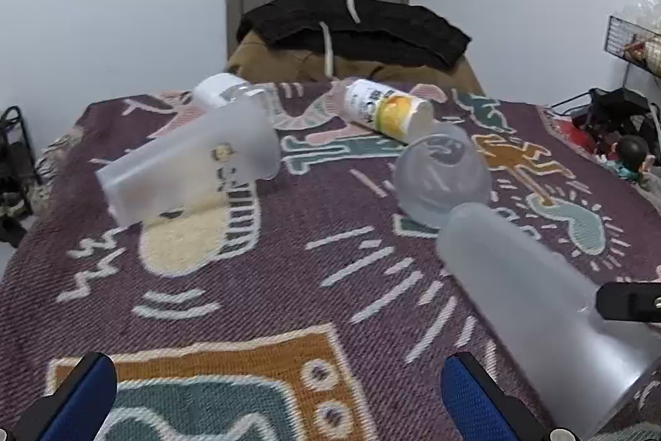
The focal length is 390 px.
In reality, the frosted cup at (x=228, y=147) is 6.4 centimeters wide.
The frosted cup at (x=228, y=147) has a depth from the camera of 32.5 centimeters.
